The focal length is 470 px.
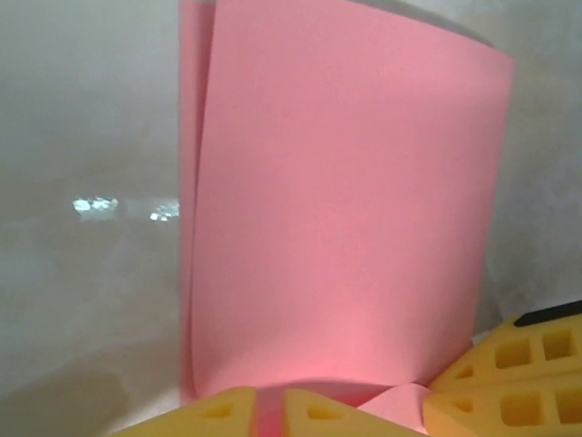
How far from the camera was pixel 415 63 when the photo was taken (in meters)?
0.13

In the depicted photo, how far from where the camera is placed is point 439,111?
0.449ft

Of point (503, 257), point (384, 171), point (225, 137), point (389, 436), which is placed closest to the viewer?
point (389, 436)

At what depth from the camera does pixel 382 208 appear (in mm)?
129

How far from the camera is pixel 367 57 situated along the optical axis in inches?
4.76

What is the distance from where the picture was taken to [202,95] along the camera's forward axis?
0.321 ft

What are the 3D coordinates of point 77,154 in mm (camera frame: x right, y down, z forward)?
(-39, -12, 86)

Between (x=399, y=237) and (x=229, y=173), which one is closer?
(x=229, y=173)

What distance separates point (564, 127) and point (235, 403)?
6.12 inches

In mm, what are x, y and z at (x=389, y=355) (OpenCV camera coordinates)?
(28, 40, 136)

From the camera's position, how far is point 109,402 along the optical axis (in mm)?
92

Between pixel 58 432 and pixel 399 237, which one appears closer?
pixel 58 432

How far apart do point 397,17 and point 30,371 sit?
0.12 meters

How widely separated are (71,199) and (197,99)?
0.106ft

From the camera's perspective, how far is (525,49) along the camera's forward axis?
0.16 meters

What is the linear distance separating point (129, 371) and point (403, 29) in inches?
4.23

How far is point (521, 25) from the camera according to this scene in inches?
6.06

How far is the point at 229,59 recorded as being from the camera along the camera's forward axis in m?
0.10

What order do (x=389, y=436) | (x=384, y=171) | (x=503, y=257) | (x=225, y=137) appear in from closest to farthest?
1. (x=389, y=436)
2. (x=225, y=137)
3. (x=384, y=171)
4. (x=503, y=257)

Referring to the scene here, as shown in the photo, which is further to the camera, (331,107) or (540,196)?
(540,196)

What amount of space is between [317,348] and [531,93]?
0.11m

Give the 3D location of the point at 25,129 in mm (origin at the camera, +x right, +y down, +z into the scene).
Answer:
(-46, -16, 81)

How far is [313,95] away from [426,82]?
3.9 cm
